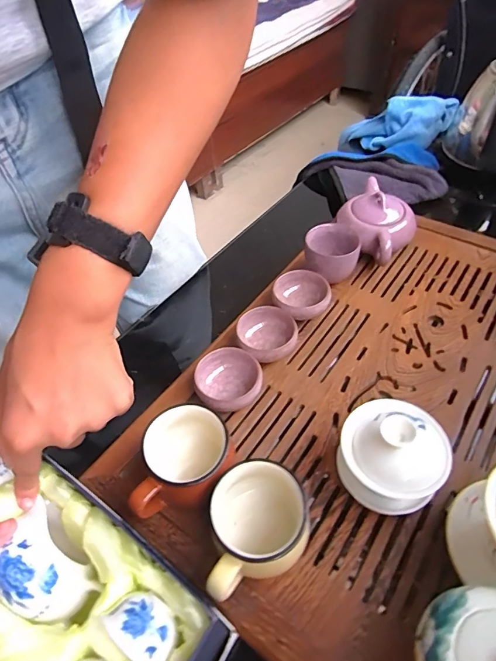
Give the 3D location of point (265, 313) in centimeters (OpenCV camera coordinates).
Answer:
(1.9, -1.8, 45.2)

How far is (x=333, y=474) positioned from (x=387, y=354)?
0.490 feet

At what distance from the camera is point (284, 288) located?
0.500m

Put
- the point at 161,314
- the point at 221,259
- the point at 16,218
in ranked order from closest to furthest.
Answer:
1. the point at 16,218
2. the point at 161,314
3. the point at 221,259

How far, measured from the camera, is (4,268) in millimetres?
398

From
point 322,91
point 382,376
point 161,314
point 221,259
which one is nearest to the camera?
point 382,376

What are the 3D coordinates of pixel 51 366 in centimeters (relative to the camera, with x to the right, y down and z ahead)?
(-12.2, 2.2, 25.5)

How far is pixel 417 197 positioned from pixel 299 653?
58.4 centimetres

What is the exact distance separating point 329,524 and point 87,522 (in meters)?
0.188

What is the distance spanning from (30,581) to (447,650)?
0.815 ft

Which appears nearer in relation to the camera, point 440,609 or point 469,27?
point 440,609

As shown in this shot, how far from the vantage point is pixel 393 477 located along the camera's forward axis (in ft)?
0.983

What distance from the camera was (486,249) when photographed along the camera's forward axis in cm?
54.5

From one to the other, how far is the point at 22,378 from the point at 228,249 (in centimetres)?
44.3

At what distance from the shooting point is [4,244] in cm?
38.7

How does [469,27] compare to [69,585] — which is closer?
[69,585]

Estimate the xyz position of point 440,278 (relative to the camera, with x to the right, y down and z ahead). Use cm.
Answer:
(24.3, -6.5, 51.9)

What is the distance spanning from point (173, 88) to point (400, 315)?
0.345 m

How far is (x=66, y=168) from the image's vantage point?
0.375 m

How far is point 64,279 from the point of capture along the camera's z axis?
0.256 metres

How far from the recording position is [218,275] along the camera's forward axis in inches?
24.62

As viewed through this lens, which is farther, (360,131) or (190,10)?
(360,131)

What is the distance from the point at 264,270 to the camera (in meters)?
0.641
